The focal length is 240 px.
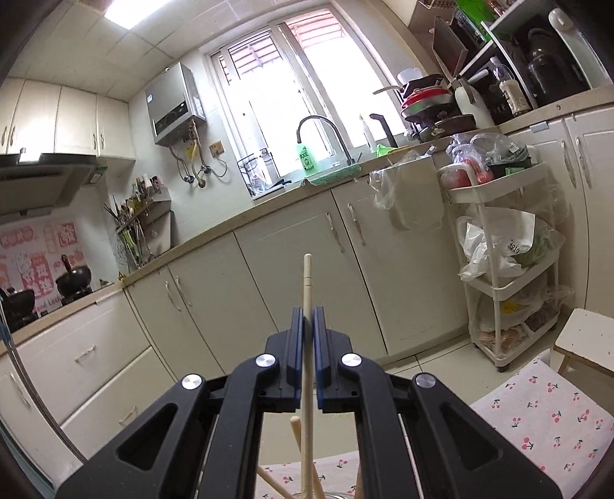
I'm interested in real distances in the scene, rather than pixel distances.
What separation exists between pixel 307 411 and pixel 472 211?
0.685 metres

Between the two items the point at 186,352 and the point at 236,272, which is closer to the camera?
the point at 236,272

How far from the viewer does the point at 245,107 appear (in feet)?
4.487

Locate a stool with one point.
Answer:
[583, 330]

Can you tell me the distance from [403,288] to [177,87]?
1.750 m

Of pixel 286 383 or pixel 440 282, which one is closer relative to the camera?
pixel 286 383

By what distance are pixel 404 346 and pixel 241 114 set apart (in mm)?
1688

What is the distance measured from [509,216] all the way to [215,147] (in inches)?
61.14

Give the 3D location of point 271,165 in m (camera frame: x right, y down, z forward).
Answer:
(-0.237, -0.579, 1.407)

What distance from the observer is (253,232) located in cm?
82.9

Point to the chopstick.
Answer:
(307,276)

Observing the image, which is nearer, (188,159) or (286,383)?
(286,383)

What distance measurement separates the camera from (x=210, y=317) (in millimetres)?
931

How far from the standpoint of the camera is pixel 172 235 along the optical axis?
1.418 metres

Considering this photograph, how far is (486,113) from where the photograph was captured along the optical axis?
2.309 ft

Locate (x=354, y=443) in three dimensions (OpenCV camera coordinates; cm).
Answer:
(14.9, 62.2, 59.4)

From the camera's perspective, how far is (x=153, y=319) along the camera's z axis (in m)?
0.988

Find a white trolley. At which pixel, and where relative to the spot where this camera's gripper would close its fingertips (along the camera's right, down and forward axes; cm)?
(499,269), offset (52.8, -0.3, 37.0)

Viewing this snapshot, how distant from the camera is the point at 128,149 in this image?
1319mm

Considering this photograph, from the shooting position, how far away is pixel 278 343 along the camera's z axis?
0.093 m
